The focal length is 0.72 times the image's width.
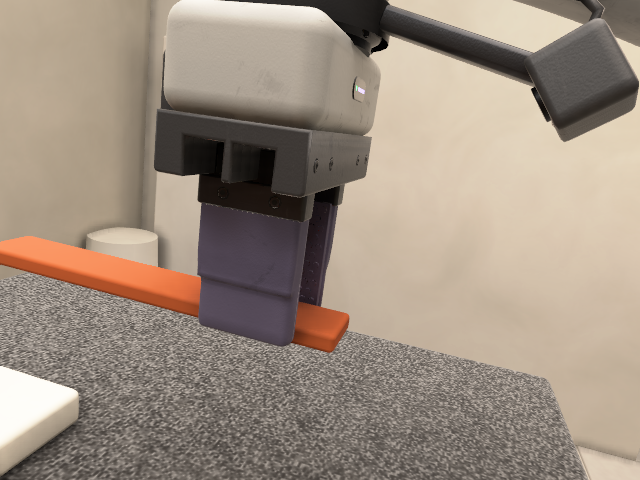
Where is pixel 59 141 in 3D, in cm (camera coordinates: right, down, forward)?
(-89.3, -33.8, 160.0)

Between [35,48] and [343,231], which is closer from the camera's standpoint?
[35,48]

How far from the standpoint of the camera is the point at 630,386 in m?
1.683

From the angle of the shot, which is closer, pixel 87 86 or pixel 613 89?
pixel 613 89

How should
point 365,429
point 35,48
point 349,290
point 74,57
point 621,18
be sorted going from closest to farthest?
point 621,18, point 365,429, point 35,48, point 74,57, point 349,290

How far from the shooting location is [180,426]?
0.484 m

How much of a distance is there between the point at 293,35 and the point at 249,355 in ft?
1.866

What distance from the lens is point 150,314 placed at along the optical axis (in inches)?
28.83

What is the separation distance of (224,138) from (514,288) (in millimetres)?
1768

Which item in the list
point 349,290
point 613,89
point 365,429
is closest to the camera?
point 613,89

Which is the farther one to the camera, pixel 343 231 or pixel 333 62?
pixel 343 231

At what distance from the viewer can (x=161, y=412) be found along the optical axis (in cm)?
50.2

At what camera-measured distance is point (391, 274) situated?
1.848 metres

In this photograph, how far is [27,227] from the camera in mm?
1541

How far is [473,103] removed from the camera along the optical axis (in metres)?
1.648

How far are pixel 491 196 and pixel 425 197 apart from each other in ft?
0.766

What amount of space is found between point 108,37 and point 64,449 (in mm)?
1689

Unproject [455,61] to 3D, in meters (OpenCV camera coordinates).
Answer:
(0.476, -0.627, 1.638)

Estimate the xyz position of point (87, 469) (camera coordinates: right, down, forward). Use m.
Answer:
(-0.205, 0.203, 0.412)

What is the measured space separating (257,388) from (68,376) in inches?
8.63

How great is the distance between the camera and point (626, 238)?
159.6 centimetres

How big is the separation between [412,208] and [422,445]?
52.65 inches

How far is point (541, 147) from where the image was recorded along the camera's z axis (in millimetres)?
1615
